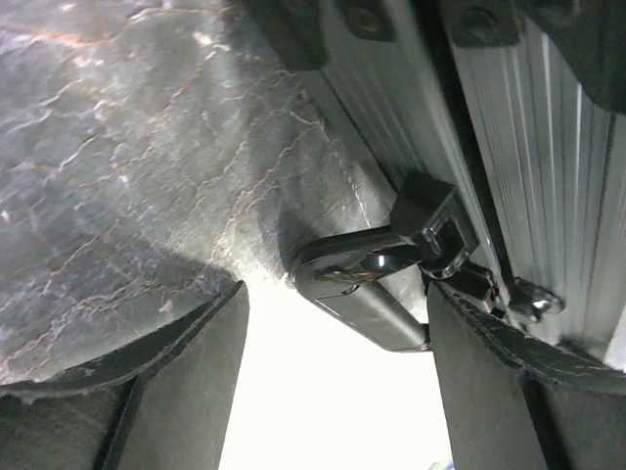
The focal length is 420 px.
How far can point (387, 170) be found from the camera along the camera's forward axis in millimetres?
132

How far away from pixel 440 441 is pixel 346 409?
9.50 inches

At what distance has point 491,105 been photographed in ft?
0.294

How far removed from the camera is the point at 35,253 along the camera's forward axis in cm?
10.4

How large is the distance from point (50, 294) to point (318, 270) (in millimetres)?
82

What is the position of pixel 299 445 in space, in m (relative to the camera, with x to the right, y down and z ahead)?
(-0.007, 0.112, 0.225)

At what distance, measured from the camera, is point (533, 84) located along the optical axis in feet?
0.259

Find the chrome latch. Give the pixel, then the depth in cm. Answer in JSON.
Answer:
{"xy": [366, 259], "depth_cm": 14.5}

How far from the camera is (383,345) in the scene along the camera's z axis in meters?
0.212

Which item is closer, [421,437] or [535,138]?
[535,138]

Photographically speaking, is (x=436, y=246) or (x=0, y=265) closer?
(x=0, y=265)

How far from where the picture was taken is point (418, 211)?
0.399ft

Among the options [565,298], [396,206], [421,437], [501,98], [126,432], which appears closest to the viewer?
[126,432]

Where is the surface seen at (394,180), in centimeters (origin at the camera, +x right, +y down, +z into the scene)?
(2.7, -1.8, 13.6)

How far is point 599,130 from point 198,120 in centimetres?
9.7

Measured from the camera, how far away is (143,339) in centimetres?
9.4

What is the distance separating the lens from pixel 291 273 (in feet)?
0.543

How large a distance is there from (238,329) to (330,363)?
0.315ft
